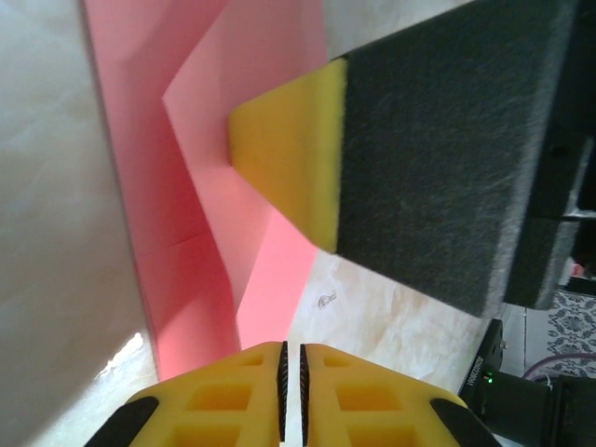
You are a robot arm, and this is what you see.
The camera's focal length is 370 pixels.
Prompt: For alignment with the salmon-pink paper sheet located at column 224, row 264, is a rightward move of the end effector required?
Response: No.

